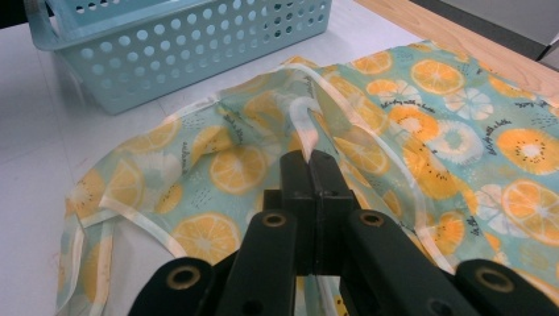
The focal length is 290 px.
The distance between the lens and the spot at [305, 269] is 82 millimetres.
Relative to the spot at [162, 236], the spot at [288, 49] is further back by 132 millimetres.
Measured in 3D, the distance from the spot at [517, 269] to the spot at [288, 49] is 290 millimetres.
The distance between the lens and the spot at [517, 269] is 185 millimetres.
